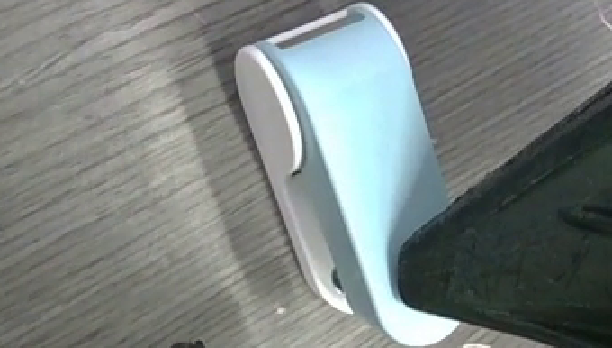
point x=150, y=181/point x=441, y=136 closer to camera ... point x=150, y=181
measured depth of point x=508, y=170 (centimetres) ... 13.1
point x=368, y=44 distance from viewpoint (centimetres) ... 14.9
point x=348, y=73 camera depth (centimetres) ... 14.4
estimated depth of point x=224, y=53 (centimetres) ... 16.4
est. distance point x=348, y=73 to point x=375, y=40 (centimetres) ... 1.0
